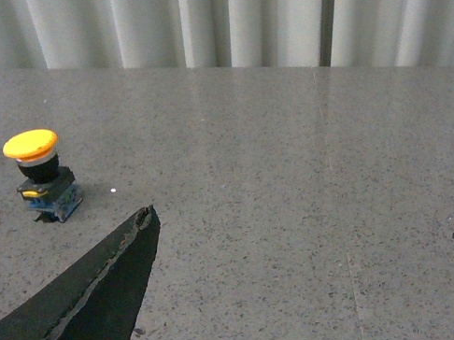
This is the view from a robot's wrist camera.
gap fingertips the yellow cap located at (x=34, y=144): 27.6cm
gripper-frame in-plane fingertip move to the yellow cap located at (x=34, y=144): 19.5cm to the left / 8.6cm down
